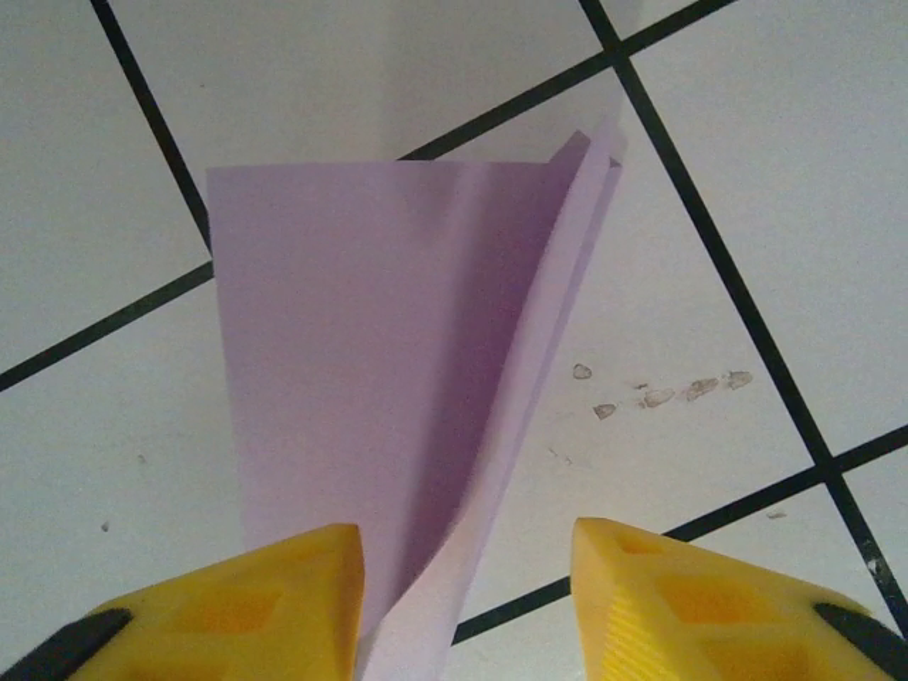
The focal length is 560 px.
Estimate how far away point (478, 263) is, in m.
0.124
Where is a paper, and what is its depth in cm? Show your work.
Position in the image: (395, 297)
Edges: (410, 163), (458, 613)
Size in pixels = √((458 − 410)² + (613 − 163)²) = 453 px
True size ≈ 10.2 cm
Depth = focal length × true size / size in pixels = 560 × 10.2 / 453 = 12.6 cm
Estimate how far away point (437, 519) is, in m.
0.126
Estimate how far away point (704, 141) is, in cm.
11.9
